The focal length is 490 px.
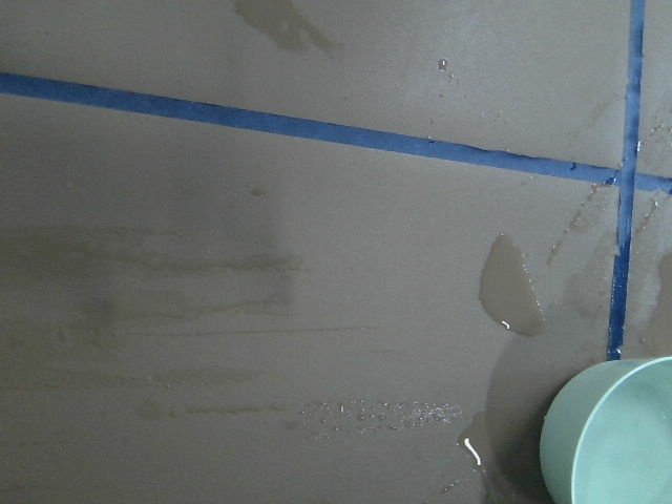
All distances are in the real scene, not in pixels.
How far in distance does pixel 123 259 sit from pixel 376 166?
5.36 inches

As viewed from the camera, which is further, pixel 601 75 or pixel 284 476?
pixel 601 75

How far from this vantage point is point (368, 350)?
0.259m

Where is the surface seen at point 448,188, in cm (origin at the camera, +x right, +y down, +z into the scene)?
(6.2, -3.7, 26.9)

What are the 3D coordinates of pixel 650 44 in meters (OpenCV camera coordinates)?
(0.193, -0.129, 0.297)

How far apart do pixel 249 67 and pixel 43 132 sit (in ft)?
0.337

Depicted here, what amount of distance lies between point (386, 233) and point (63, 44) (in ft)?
0.599

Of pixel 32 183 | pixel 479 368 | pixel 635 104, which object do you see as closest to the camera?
pixel 32 183

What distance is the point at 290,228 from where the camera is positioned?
0.252 meters

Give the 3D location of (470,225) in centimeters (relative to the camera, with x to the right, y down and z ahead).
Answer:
(7.5, -1.6, 27.2)

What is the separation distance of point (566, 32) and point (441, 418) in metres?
0.234

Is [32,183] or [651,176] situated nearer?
[32,183]

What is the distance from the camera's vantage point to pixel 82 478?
230 mm

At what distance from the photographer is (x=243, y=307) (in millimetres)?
246

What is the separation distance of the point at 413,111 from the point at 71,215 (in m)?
0.181

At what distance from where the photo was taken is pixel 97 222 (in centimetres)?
23.3

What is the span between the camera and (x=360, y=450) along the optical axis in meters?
0.257

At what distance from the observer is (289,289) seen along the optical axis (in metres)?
0.251

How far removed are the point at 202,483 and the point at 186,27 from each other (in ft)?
0.741

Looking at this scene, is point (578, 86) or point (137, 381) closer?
point (137, 381)

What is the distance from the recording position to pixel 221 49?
246 millimetres

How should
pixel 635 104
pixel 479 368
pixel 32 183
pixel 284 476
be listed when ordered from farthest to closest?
pixel 635 104, pixel 479 368, pixel 284 476, pixel 32 183

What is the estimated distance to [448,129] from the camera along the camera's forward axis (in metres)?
0.270
